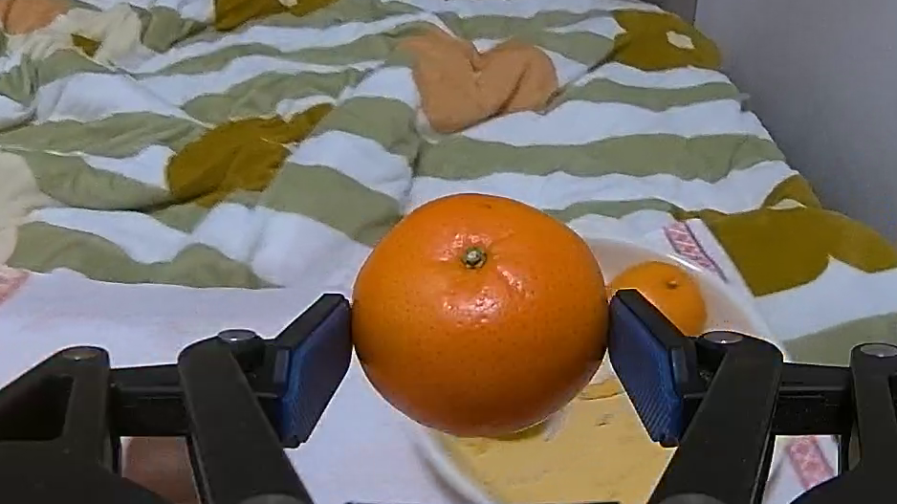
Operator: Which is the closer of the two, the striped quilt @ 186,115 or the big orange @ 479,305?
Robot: The big orange
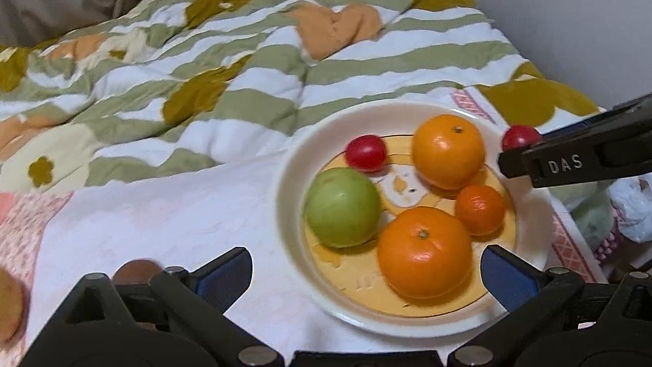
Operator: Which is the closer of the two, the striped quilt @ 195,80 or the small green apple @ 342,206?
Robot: The small green apple
